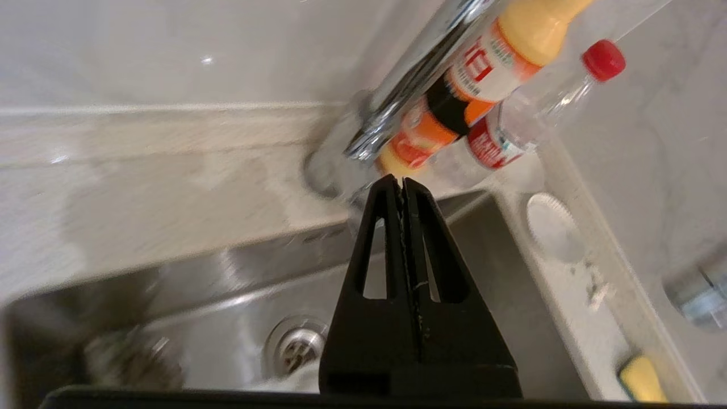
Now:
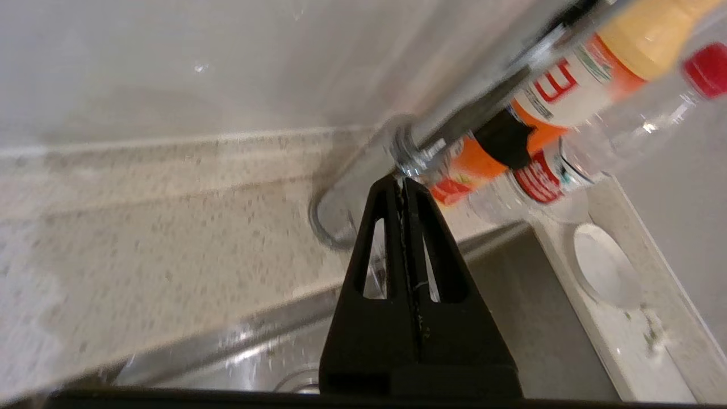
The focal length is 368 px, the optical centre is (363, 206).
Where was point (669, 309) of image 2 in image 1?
[609, 266]
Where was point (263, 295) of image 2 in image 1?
[263, 228]
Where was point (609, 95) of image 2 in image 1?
[516, 77]
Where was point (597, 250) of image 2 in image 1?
[549, 216]
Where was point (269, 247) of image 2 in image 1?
[268, 194]
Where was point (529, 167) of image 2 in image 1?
[479, 136]
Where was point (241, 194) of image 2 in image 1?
[247, 152]
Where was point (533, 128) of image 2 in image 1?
[467, 102]
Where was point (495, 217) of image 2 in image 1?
[455, 182]
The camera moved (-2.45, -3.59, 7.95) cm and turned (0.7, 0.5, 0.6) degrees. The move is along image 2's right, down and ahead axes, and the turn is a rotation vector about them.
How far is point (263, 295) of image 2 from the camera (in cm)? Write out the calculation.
Match in image 1: (263, 228)
Lens distortion: small
Without the rotation = (263, 228) rotated by (-0.7, -0.5, -0.6) degrees = (260, 234)
Disparity in y = 234 − 295 = -61 px
Pixels from centre = 234 − 206 = 28 px
Depth = (focal length × move down − pixels from centre × move ahead) / disparity = (368 × (-3.59) − 28 × 7.95) / (-61) = (-1321.12 − 222.6) / (-61) = -1543.72 / (-61) = 25.3 cm
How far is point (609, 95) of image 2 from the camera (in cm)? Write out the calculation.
Match in image 1: (516, 77)
Lens distortion: small
Without the rotation = (516, 77) rotated by (-0.7, -0.5, -0.6) degrees = (510, 81)
Disparity in x = 510 − 609 = -99 px
Pixels from centre = 510 − 363 = 147 px
Depth = (focal length × move right − pixels from centre × move ahead) / disparity = (368 × (-2.45) − 147 × 7.95) / (-99) = (-901.6 − 1168.65) / (-99) = -2070.25 / (-99) = 20.9 cm
